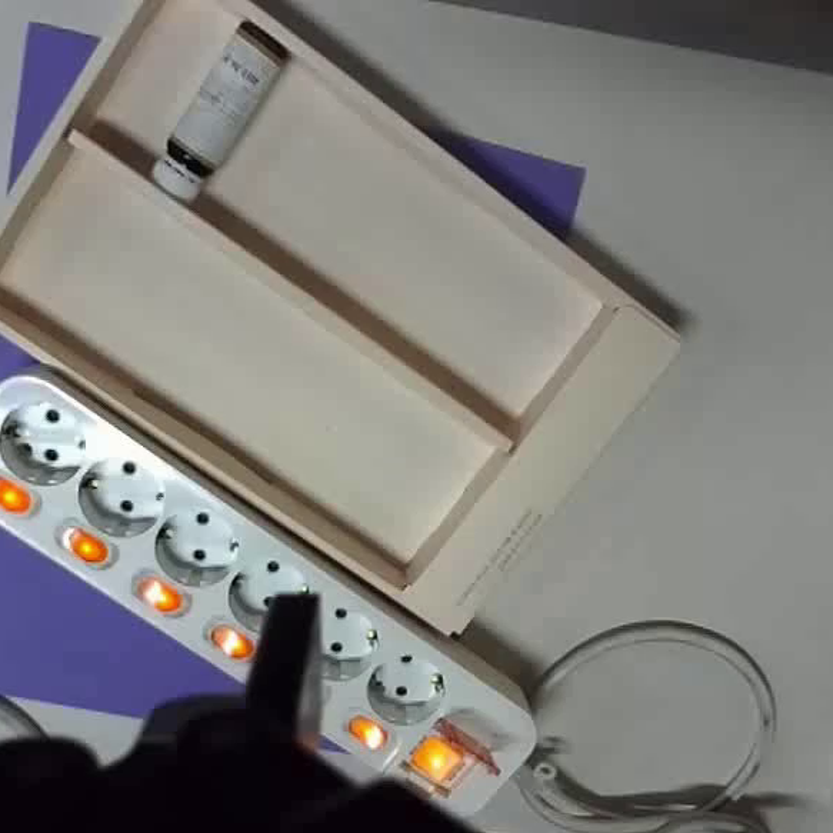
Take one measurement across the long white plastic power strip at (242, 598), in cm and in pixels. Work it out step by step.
Physical size ≈ 7.7 cm
Edge pixels: (203, 659), (286, 534)
Apparent size = √((286 - 203)² + (659 - 534)²) = 150 px
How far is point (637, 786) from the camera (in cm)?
60.1
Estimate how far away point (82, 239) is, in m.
0.483
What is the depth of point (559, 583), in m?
0.559
